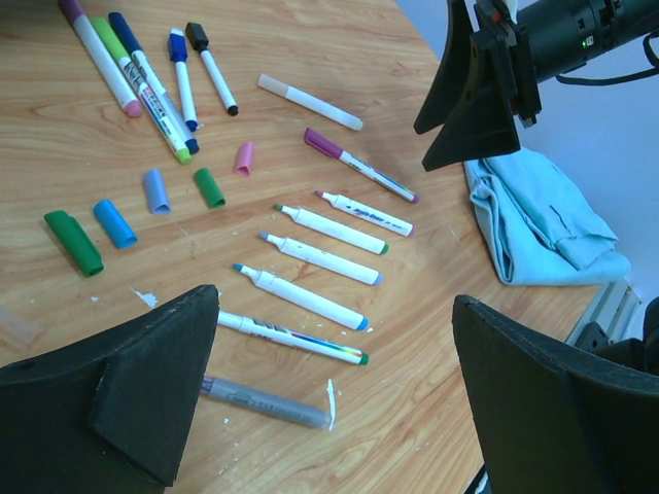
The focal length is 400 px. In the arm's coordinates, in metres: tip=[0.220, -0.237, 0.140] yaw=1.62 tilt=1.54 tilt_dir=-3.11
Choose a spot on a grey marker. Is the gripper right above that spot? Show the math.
Grey marker: at (222, 390)
Where the gripper would land: (228, 390)
Error right in the image ~ -0.003 m
Error up in the image ~ 0.000 m
Image right, in the arm's axes = (cos(yaw), sin(yaw)) = (cos(1.62), sin(1.62)) = (-0.049, 0.999)
Image up, in the arm's axes = (-sin(yaw), cos(yaw)) = (-0.999, -0.049)
Move = error right * image right + error up * image up = -0.003 * (-0.049, 0.999) + 0.000 * (-0.999, -0.049) = (0.000, -0.003) m
Goal = tip + move = (0.220, -0.237) + (0.000, -0.003) = (0.220, -0.240) m
Distance to move = sqrt(0.000**2 + (-0.003)**2) = 0.003 m
Lined up (within 0.02 m)? 0.003 < 0.02, so yes
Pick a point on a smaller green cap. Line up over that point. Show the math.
Smaller green cap: at (204, 180)
Where the gripper would land: (228, 390)
Error right in the image ~ -0.049 m
Error up in the image ~ 0.146 m
Image right, in the arm's axes = (cos(yaw), sin(yaw)) = (cos(1.62), sin(1.62)) = (-0.049, 0.999)
Image up, in the arm's axes = (-sin(yaw), cos(yaw)) = (-0.999, -0.049)
Move = error right * image right + error up * image up = -0.049 * (-0.049, 0.999) + 0.146 * (-0.999, -0.049) = (-0.143, -0.056) m
Goal = tip + move = (0.220, -0.237) + (-0.143, -0.056) = (0.077, -0.293) m
Distance to move = sqrt((-0.143)**2 + (-0.056)**2) = 0.154 m
Lined up already (within 0.02 m)? 0.154 >= 0.02, so no
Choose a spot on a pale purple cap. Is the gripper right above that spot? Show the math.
Pale purple cap: at (154, 184)
Where the gripper would land: (228, 390)
Error right in the image ~ -0.078 m
Error up in the image ~ 0.123 m
Image right, in the arm's axes = (cos(yaw), sin(yaw)) = (cos(1.62), sin(1.62)) = (-0.049, 0.999)
Image up, in the arm's axes = (-sin(yaw), cos(yaw)) = (-0.999, -0.049)
Move = error right * image right + error up * image up = -0.078 * (-0.049, 0.999) + 0.123 * (-0.999, -0.049) = (-0.119, -0.084) m
Goal = tip + move = (0.220, -0.237) + (-0.119, -0.084) = (0.101, -0.321) m
Distance to move = sqrt((-0.119)**2 + (-0.084)**2) = 0.146 m
Lined up (within 0.02 m)? 0.146 >= 0.02, so no
